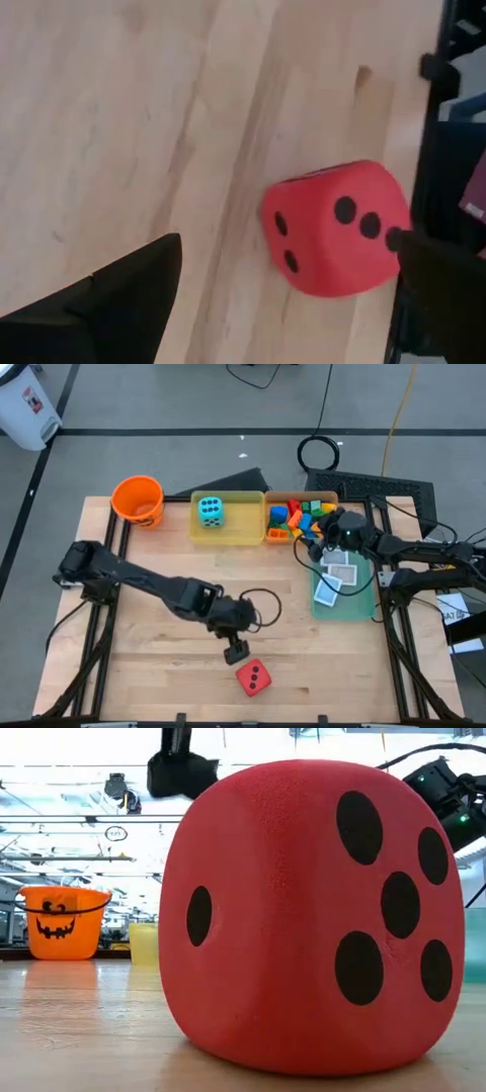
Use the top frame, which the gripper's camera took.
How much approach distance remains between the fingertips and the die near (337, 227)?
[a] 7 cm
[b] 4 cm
[a] 7 cm
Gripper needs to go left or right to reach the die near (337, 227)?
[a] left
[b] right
[b] right
